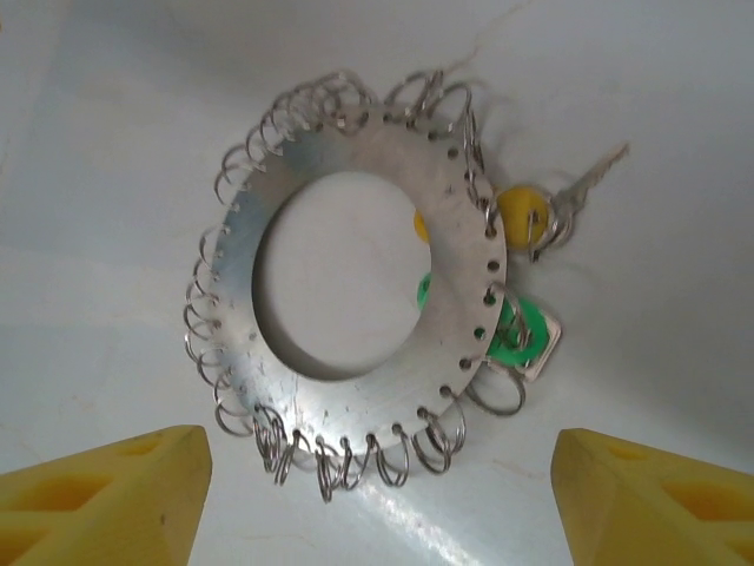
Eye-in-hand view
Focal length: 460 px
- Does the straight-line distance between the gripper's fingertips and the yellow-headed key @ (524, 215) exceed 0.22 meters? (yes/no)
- No
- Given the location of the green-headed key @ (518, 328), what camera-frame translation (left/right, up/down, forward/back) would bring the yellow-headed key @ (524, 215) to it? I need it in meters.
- 0.003 meters to the left, 0.038 meters down and 0.004 meters back
